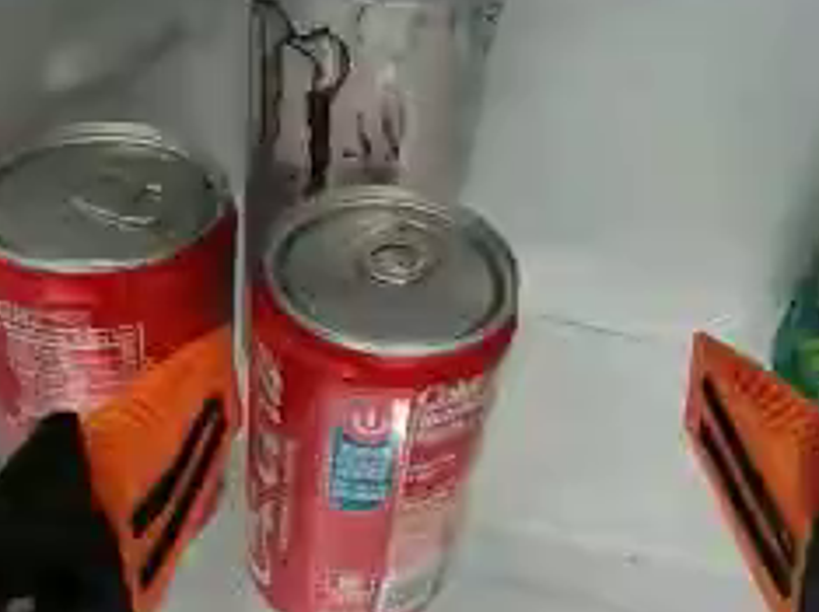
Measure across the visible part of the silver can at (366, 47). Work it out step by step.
Real size ≈ 6.2 cm
Edge pixels: (250, 47), (491, 47)
Size in pixels = 491 - 250 = 241 px
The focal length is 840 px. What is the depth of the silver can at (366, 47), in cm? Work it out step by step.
Distance from the camera = focal length * real size / size in pixels = 840 * 6.2 / 241 = 21.6 cm
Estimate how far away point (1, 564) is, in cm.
11.1
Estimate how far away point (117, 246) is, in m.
0.174
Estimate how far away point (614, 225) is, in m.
0.324
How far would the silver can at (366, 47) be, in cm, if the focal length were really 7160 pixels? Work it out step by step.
Distance from the camera = focal length * real size / size in pixels = 7160 * 6.2 / 241 = 184.2 cm
